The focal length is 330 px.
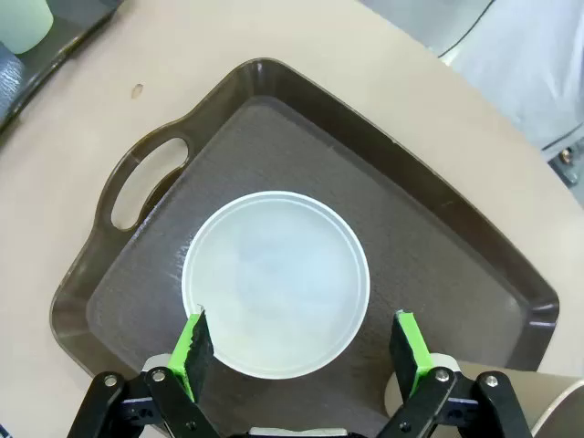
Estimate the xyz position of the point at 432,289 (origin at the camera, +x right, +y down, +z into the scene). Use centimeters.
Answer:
(11.6, 5.3, 26.3)

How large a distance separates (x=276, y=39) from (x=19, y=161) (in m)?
0.28

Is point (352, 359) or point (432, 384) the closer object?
point (432, 384)

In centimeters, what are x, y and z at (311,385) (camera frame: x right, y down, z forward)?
(1.2, 12.2, 23.5)

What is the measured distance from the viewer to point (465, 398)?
0.270ft

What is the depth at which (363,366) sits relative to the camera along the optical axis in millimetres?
243

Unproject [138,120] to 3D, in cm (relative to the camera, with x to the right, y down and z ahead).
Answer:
(-13.7, -9.2, 25.6)

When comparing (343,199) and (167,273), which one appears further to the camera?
(343,199)

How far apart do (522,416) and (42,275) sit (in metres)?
0.32

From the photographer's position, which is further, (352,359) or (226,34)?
(226,34)

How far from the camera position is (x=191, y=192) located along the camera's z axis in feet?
0.82

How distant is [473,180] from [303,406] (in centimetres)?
25.6

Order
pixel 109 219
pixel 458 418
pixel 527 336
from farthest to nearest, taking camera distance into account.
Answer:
pixel 527 336, pixel 109 219, pixel 458 418

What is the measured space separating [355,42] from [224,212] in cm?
23.1

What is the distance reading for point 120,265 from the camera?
232 millimetres

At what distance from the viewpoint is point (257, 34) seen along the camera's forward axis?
286mm

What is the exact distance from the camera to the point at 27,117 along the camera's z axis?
240 millimetres

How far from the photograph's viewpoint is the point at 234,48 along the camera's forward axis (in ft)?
0.92

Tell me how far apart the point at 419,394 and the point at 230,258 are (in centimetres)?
15.9

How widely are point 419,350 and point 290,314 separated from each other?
0.13m

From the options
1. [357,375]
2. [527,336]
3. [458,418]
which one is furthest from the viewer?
[527,336]

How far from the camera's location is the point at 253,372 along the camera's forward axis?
0.595 ft

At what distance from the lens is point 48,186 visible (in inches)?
9.24
